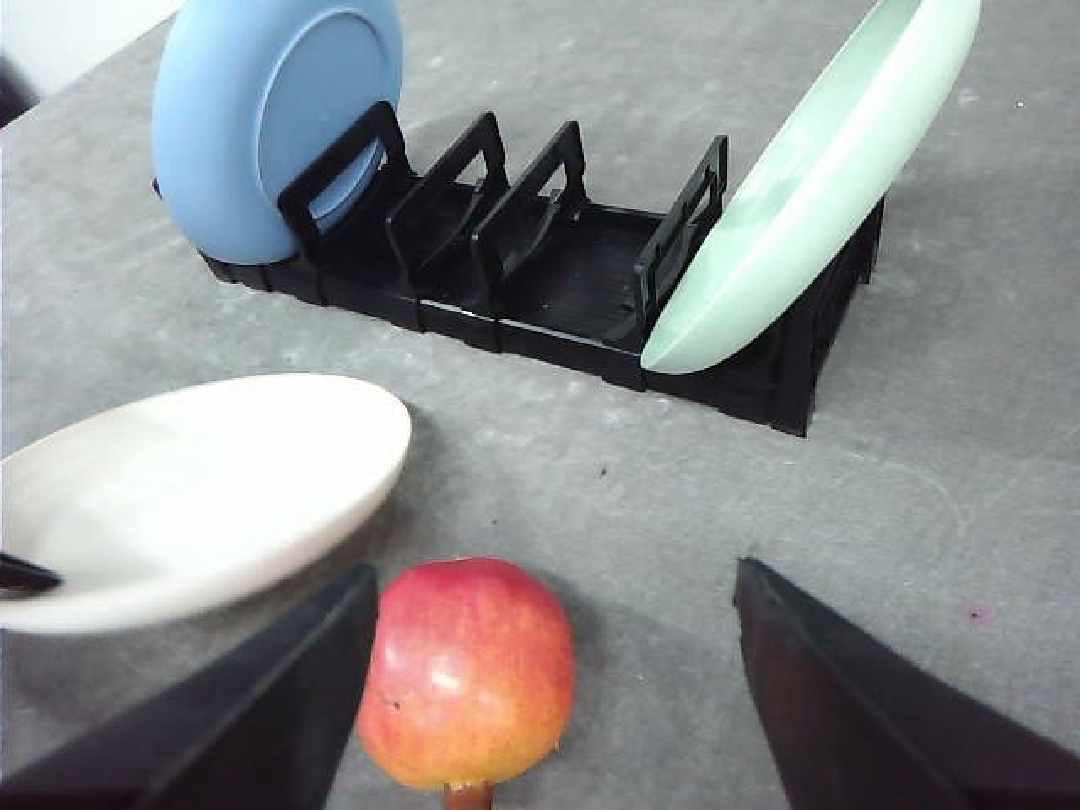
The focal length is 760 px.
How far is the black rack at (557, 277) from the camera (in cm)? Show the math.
Actual span ~ 12.9 cm
Opposite edges: (514, 353), (576, 123)
Apparent span = sqrt((576 - 514)**2 + (353 - 123)**2) = 238 px
Depth = focal length * actual span / apparent span = 760 * 12.9 / 238 = 41.2 cm
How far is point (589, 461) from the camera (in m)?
0.36
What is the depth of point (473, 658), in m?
0.24
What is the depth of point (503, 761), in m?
0.24
